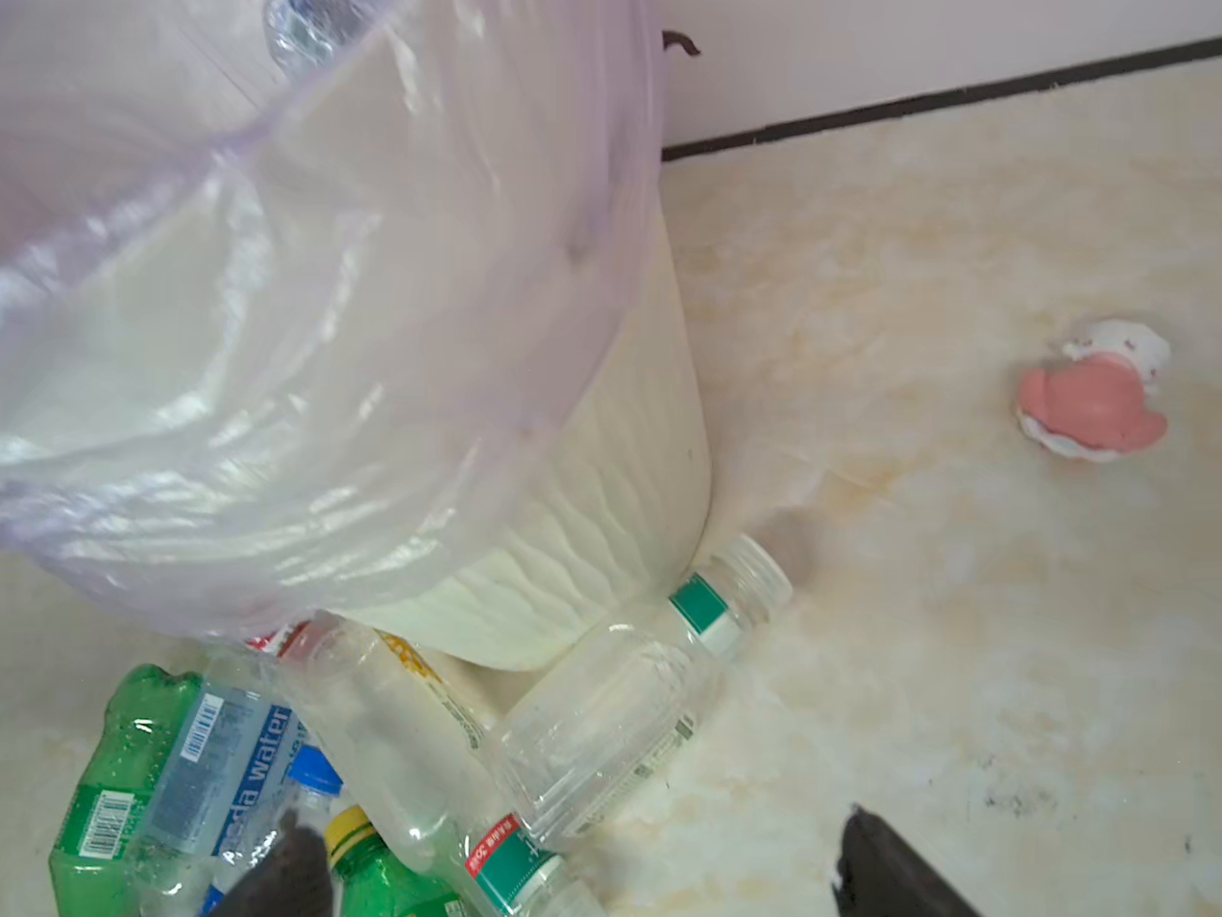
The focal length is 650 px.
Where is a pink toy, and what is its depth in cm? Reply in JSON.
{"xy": [1085, 411], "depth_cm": 30.7}
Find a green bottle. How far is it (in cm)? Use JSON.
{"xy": [150, 704], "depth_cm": 39.9}
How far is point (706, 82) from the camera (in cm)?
51.1
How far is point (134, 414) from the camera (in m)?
0.12
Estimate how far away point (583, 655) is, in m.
0.32
